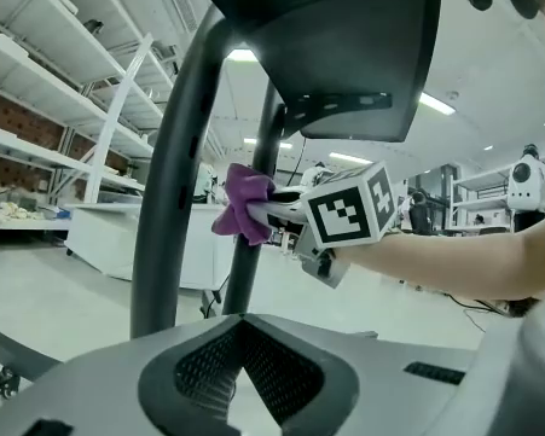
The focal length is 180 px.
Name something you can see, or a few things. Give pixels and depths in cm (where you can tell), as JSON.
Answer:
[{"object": "low white counter", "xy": [120, 243], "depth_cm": 70.6}, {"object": "reddish-brown wall", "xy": [11, 117]}]

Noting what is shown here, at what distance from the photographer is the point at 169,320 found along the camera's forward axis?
0.488 feet

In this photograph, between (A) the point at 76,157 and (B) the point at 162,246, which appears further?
(A) the point at 76,157

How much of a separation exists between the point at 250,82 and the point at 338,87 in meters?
3.544

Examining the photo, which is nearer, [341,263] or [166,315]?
[166,315]

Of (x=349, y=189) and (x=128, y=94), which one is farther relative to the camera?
(x=128, y=94)

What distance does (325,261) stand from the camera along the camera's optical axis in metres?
0.253

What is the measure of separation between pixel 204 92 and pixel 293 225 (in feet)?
0.619

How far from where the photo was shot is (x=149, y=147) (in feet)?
5.278

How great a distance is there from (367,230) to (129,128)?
286.3 centimetres

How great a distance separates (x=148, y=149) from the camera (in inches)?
63.11

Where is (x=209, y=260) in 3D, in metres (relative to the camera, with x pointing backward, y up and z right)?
(-0.713, -0.177, -0.259)

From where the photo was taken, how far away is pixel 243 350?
0.096m

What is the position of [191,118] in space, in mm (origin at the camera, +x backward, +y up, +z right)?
(-153, 98, -75)

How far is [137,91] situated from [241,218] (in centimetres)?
188.4

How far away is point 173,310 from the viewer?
0.154 meters

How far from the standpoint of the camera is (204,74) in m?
0.158

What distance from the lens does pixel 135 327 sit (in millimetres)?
131
